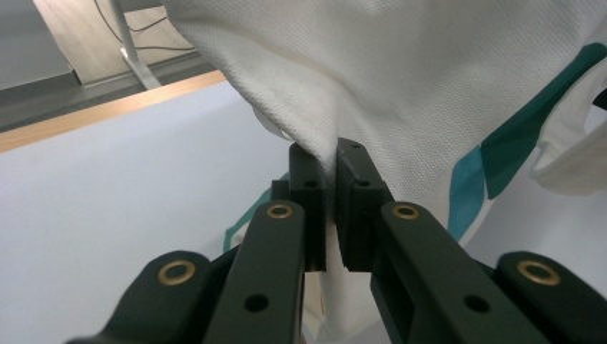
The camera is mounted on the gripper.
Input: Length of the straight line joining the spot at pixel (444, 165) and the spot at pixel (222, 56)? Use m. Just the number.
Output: 0.097
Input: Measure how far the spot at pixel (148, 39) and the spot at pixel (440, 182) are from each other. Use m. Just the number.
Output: 2.131
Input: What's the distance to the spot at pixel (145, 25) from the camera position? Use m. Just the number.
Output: 1.937
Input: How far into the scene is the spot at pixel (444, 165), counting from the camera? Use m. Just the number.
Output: 0.130
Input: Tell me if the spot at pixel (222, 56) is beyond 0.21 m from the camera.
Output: no
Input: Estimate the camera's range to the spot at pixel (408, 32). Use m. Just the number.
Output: 0.127
